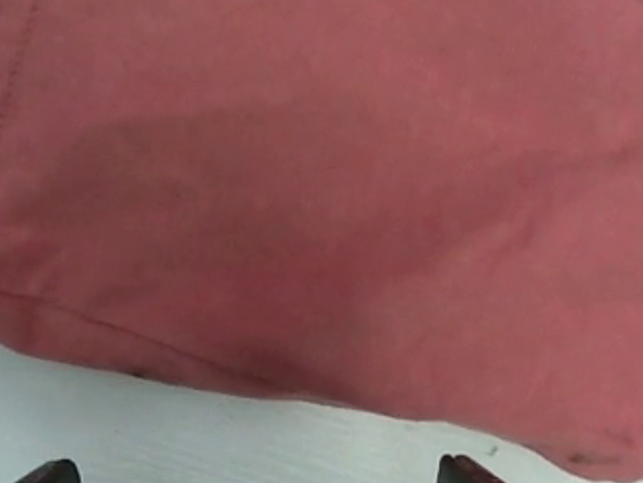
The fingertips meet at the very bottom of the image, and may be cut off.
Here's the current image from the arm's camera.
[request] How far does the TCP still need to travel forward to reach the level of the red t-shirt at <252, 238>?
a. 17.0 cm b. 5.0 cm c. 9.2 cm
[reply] b
